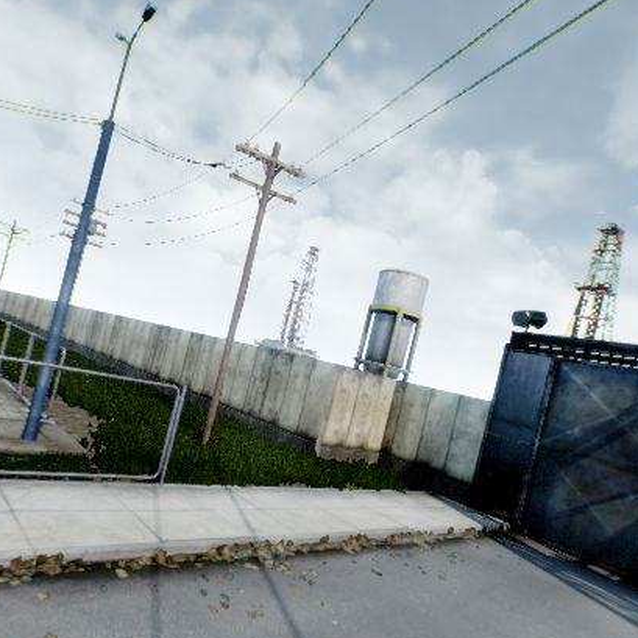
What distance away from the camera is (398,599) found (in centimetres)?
807

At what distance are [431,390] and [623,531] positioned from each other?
24.2 ft

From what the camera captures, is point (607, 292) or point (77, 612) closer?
point (77, 612)

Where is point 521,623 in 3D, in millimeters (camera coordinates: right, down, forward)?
(3538, 5354, 8375)

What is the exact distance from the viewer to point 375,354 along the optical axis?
40223 millimetres

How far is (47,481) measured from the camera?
8991 millimetres

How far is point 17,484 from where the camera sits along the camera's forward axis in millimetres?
8470

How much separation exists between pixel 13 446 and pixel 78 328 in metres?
31.3

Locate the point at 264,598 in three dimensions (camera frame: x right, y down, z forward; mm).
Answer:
(-806, 4125, 6969)

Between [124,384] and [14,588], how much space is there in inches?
810

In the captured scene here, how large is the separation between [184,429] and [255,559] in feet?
28.4

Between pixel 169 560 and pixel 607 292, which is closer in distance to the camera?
pixel 169 560

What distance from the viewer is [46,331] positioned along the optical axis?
45.8 meters

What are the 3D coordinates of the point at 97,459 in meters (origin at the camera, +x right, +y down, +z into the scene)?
(-5.21, 3.35, 11.33)

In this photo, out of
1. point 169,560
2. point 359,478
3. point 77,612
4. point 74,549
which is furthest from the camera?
point 359,478

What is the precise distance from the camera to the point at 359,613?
23.7 feet

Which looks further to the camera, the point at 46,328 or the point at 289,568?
the point at 46,328

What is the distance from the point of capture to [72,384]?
20.3 meters

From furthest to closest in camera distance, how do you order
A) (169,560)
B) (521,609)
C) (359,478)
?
(359,478) → (521,609) → (169,560)

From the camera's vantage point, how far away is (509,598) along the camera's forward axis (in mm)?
9433

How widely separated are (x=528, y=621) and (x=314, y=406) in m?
10.6

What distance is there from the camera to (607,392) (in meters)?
14.5

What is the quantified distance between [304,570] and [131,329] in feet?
86.6
